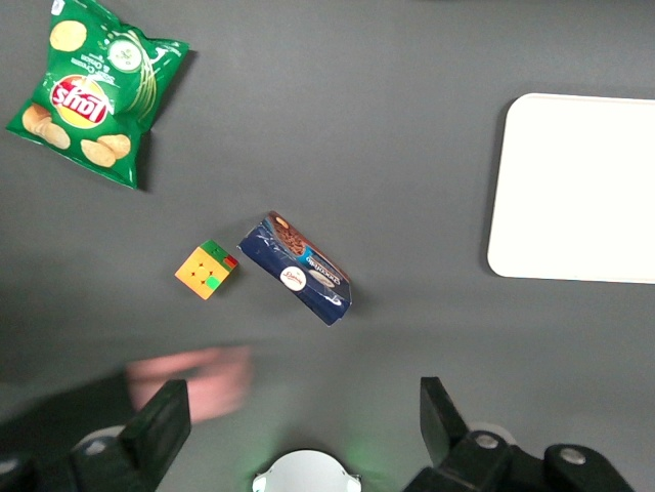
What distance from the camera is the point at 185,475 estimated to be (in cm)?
65.8

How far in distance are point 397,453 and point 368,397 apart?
121 mm

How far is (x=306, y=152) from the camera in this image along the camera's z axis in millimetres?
522

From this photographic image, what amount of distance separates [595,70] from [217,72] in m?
0.47

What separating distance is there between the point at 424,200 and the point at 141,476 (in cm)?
48.4

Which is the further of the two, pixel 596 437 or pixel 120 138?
pixel 596 437

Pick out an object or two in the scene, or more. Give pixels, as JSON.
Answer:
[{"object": "tray", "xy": [578, 190]}, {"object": "cookie box", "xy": [297, 268]}]

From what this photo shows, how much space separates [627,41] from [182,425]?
2.069 ft

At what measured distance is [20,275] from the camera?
0.57 metres

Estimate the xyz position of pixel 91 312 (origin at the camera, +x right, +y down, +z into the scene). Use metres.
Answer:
(-0.354, 0.090, 0.584)

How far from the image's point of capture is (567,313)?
1.940ft

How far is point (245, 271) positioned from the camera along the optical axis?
1.876ft

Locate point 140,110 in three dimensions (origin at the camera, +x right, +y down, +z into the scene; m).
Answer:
(-0.232, -0.173, 0.483)

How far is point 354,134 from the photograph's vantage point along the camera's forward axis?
0.52 metres

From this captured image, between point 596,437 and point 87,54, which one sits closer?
point 87,54

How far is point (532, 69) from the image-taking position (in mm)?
494

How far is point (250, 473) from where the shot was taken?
669 mm
